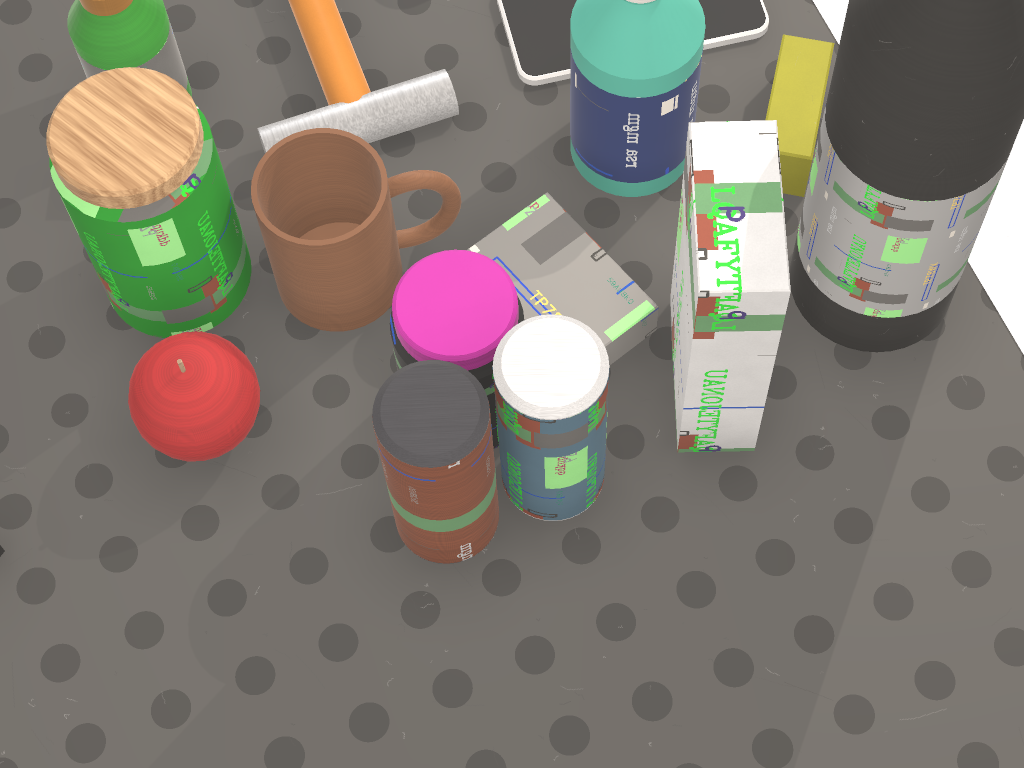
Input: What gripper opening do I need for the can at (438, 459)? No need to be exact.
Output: roughly 0.05 meters
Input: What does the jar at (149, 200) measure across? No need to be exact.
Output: Probably around 0.08 meters.
